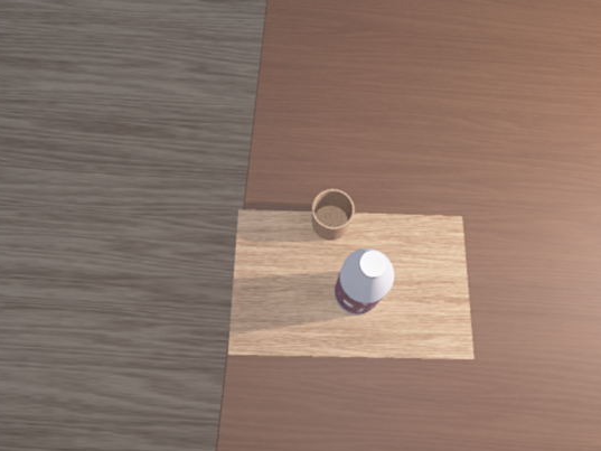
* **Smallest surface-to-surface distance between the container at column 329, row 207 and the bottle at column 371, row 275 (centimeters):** 4.9
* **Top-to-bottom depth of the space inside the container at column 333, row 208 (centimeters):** 6.1
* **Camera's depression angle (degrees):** 73
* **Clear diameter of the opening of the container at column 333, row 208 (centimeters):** 5.5
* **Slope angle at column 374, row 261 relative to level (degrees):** 0
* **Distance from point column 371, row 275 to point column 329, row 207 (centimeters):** 22.8
